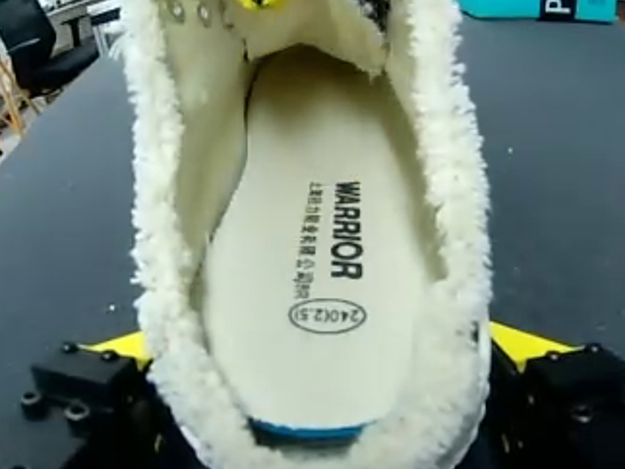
Give the range difference of the spot at pixel (x=525, y=299) relative to the spot at pixel (x=593, y=409). Roughly is fine.

0.06 metres.

What is the distance between the camera and the spot at pixel (x=306, y=280)? Roughly is fine.

0.10 metres.

What's the z-distance of the insole near (x=310, y=241) from the camera? Roughly is fine.

0.11 metres.

Which has the lower depth value, the spot at pixel (x=113, y=39) or the spot at pixel (x=8, y=281)?

The spot at pixel (x=8, y=281).

Depth of the spot at pixel (x=206, y=194) from the viewer? Roughly is fine.

0.11 metres.

how far the insole near (x=310, y=241) from the spot at pixel (x=113, y=39)
Roughly is fine.

1.43 metres.

how far away is the spot at pixel (x=593, y=409) from the spot at pixel (x=8, y=281)
Roughly is fine.

0.21 metres.

how far away is the spot at pixel (x=134, y=24) from the camera in this shot
Roughly is fine.

0.09 metres.

